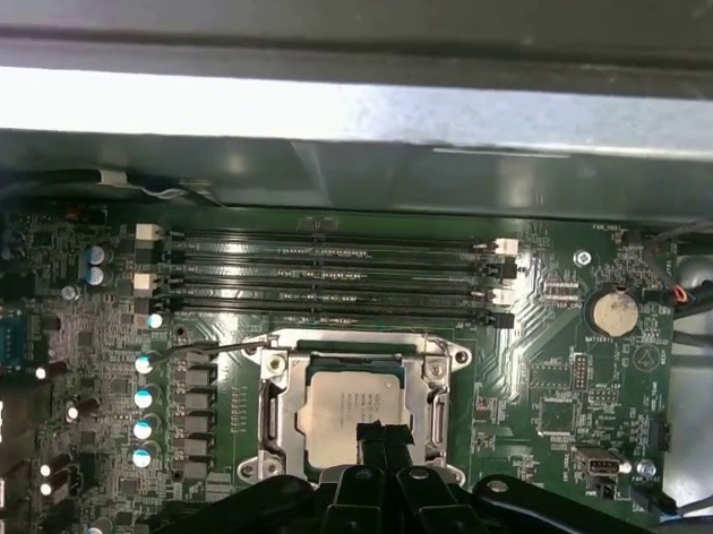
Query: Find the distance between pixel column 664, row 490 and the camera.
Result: roughly 219 mm
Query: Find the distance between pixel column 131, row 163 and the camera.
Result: roughly 142 mm
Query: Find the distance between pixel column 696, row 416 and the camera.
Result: roughly 219 mm
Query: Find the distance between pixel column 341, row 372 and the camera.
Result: roughly 196 mm
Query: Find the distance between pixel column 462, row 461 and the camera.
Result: roughly 205 mm
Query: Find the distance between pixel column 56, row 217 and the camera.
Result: roughly 203 mm
